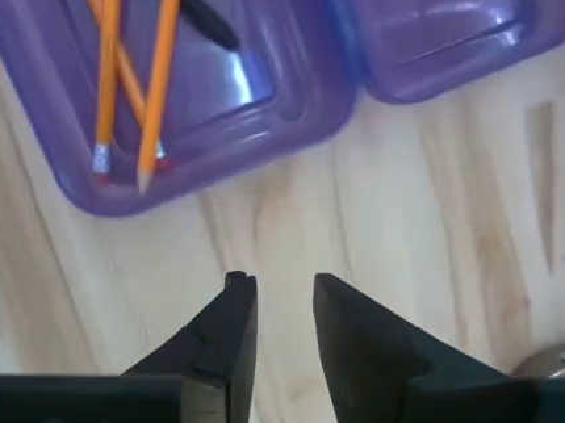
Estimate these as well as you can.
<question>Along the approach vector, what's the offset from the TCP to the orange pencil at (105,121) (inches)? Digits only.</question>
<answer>4.3</answer>
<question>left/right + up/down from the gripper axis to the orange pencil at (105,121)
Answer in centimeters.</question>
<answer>7.8 to the left and 2.6 up</answer>
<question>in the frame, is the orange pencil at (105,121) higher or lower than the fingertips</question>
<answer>higher</answer>
